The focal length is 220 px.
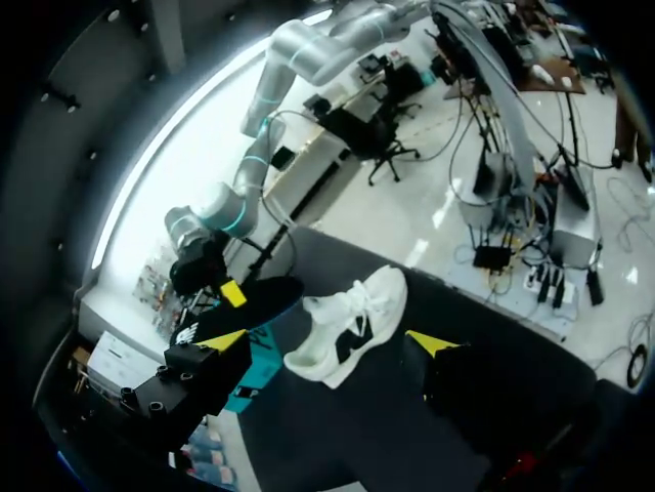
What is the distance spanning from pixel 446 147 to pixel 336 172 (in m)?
2.00

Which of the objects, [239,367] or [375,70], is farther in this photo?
[375,70]

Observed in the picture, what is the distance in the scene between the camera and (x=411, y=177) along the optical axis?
1.91m

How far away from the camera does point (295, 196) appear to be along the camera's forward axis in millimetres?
3347

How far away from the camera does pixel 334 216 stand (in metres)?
2.59

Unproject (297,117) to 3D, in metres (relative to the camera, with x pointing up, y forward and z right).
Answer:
(2.120, 2.932, -0.488)

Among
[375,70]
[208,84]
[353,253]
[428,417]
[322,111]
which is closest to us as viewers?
[428,417]

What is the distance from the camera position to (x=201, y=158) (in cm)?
251.9

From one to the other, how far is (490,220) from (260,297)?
3.519ft

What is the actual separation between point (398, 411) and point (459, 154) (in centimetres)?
206.2

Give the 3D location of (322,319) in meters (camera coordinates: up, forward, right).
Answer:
(-0.113, 0.348, -0.009)

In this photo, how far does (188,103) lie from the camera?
1.94 meters

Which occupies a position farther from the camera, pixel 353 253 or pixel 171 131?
pixel 171 131

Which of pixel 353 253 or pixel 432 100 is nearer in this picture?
pixel 353 253

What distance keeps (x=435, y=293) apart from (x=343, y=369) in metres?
0.23

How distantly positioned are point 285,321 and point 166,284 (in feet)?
10.39

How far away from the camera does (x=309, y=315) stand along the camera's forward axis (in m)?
0.60

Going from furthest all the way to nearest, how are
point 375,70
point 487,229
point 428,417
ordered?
1. point 375,70
2. point 487,229
3. point 428,417

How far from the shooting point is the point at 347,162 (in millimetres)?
3356

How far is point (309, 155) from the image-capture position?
3266mm

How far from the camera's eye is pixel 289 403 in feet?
1.46

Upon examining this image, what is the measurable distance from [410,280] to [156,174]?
3.46 metres

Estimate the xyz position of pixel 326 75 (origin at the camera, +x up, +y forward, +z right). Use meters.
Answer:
(0.374, 0.348, -0.002)
